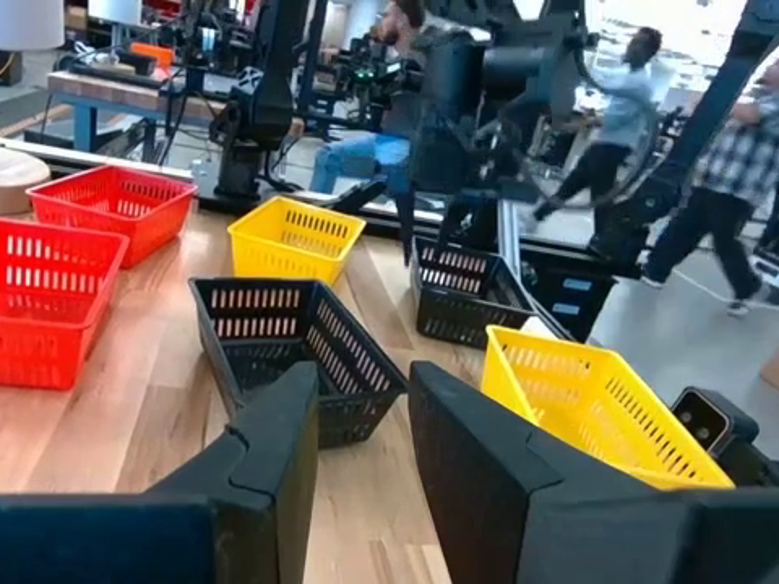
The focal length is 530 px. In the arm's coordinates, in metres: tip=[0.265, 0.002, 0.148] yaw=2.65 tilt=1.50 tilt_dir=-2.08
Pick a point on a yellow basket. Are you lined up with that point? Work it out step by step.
Yellow basket: at (568, 386)
Spot straight below the gripper: below the picture
Error right in the picture ~ 0.226 m
Error up in the picture ~ 0.274 m
Picture right, in the arm's axes = (cos(yaw), sin(yaw)) = (cos(2.65), sin(2.65)) = (-0.882, 0.472)
Picture up, in the arm's axes = (-sin(yaw), cos(yaw)) = (-0.472, -0.882)
Move = error right * picture right + error up * picture up = 0.226 * (-0.882, 0.472) + 0.274 * (-0.472, -0.882) = (-0.329, -0.135) m
New position = tip + move = (0.265, 0.002) + (-0.329, -0.135) = (-0.064, -0.133) m
Length of the move = sqrt((-0.329)**2 + (-0.135)**2) = 0.356 m
Lined up (within 0.02 m)? 0.356 >= 0.02, so no
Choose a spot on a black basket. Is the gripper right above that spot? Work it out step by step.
Black basket: at (276, 323)
Spot straight below the gripper: below the picture
Error right in the picture ~ -0.020 m
Error up in the picture ~ 0.314 m
Picture right, in the arm's axes = (cos(yaw), sin(yaw)) = (cos(2.65), sin(2.65)) = (-0.882, 0.472)
Picture up, in the arm's axes = (-sin(yaw), cos(yaw)) = (-0.472, -0.882)
Move = error right * picture right + error up * picture up = -0.020 * (-0.882, 0.472) + 0.314 * (-0.472, -0.882) = (-0.131, -0.286) m
New position = tip + move = (0.265, 0.002) + (-0.131, -0.286) = (0.134, -0.284) m
Length of the move = sqrt((-0.131)**2 + (-0.286)**2) = 0.315 m
Lined up (within 0.02 m)? 0.315 >= 0.02, so no
